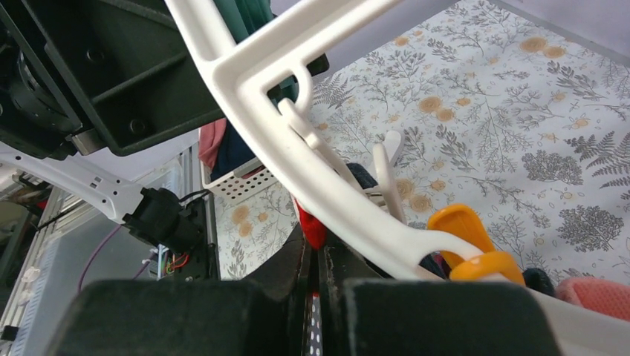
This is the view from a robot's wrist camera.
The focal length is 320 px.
(1) Is the camera more than 100 centimeters away from pixel (593, 50)? Yes or no?
Solution: No
(2) Work out which of pixel (258, 253) and pixel (534, 218) is closer to the camera.
Solution: Pixel (534, 218)
(3) So is pixel (330, 234) further from the camera than 20 centimeters, would you say? Yes or no?
Solution: No
(4) How distant is pixel (534, 218) from pixel (258, 253)? No need to be exact.
Solution: 41 centimeters
